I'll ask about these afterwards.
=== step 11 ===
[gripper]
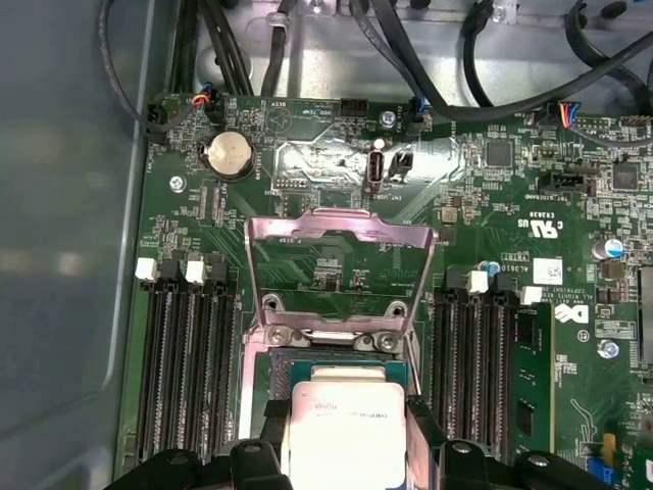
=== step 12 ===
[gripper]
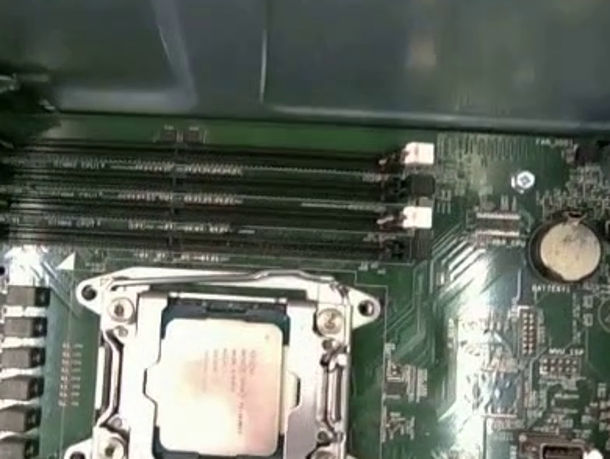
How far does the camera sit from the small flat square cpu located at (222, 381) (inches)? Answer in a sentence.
From the lens, the small flat square cpu located at (222, 381) is about 7.8 inches away.
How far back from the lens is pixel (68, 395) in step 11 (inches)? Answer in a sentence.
The depth of pixel (68, 395) in step 11 is 5.6 inches.
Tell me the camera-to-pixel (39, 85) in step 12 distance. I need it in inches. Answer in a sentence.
Pixel (39, 85) in step 12 has a depth from the camera of 7.8 inches.
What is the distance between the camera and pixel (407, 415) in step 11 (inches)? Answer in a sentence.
The estimated depth of pixel (407, 415) in step 11 from the camera is 5.7 inches.
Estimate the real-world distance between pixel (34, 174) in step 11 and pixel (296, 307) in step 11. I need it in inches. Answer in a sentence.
distance from pixel (34, 174) in step 11 to pixel (296, 307) in step 11 is roughly 4.2 inches
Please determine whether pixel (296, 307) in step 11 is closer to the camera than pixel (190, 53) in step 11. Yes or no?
yes
